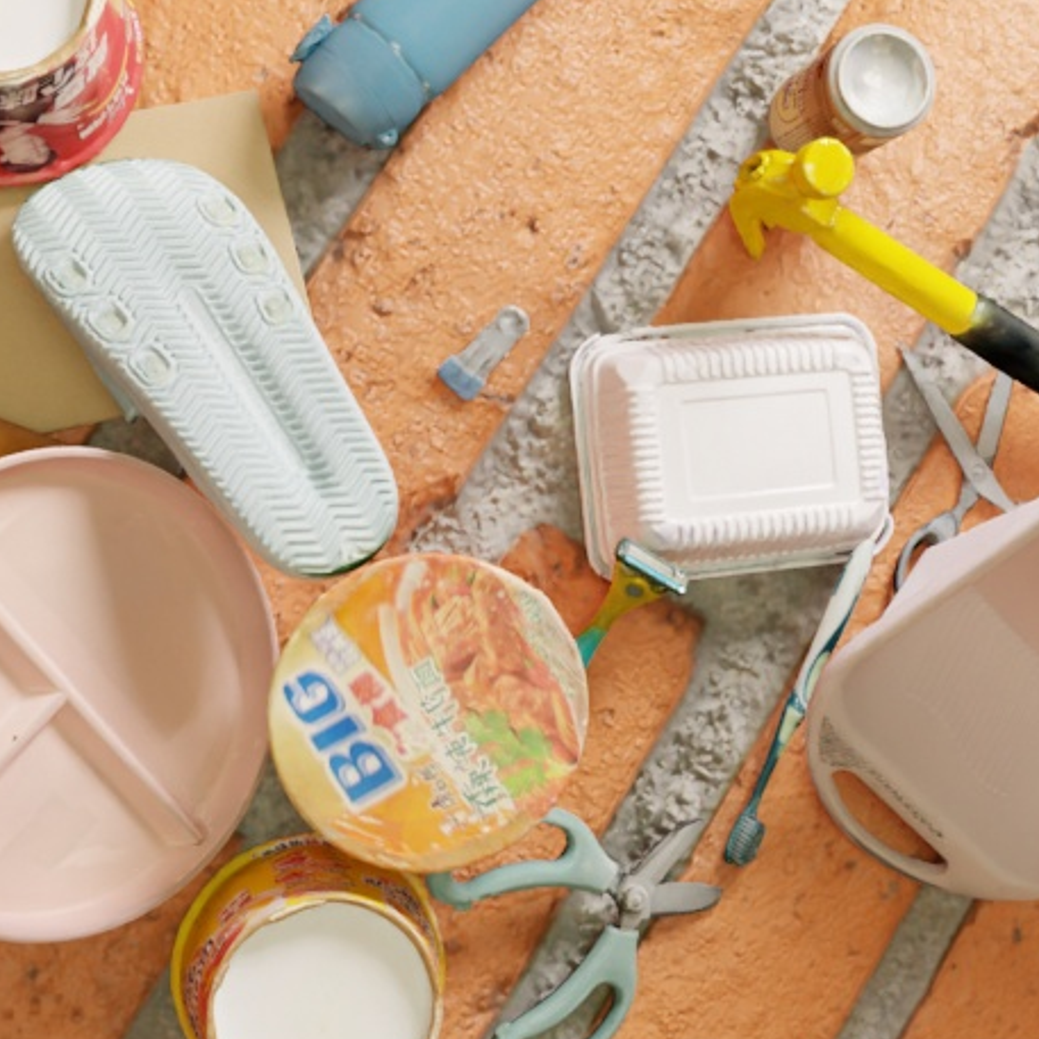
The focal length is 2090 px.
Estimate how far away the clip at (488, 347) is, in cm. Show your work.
Edge pixels: (450, 389), (527, 313)
Actual size ≈ 5.7 cm
Size in pixels = sqrt((527 - 450)^2 + (389 - 313)^2) = 108 px
Distance from the camera = focal length * actual size / size in pixels = 2090 * 5.7 / 108 = 110.3 cm
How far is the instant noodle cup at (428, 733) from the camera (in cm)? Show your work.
Edge pixels: (267, 713), (590, 713)
Actual size ≈ 15.9 cm
Size in pixels = 590 - 267 = 323 px
Distance from the camera = focal length * actual size / size in pixels = 2090 * 15.9 / 323 = 102.9 cm
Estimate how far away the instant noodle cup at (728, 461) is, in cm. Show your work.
Edge pixels: (576, 445), (888, 447)
Actual size ≈ 16.6 cm
Size in pixels = sqrt((888 - 576)^2 + (447 - 445)^2) = 312 px
Distance from the camera = focal length * actual size / size in pixels = 2090 * 16.6 / 312 = 111.2 cm
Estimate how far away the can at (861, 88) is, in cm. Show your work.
Edge pixels: (774, 147), (916, 37)
Actual size ≈ 9.5 cm
Size in pixels = sqrt((916 - 774)^2 + (147 - 37)^2) = 180 px
Distance from the camera = focal length * actual size / size in pixels = 2090 * 9.5 / 180 = 110.3 cm
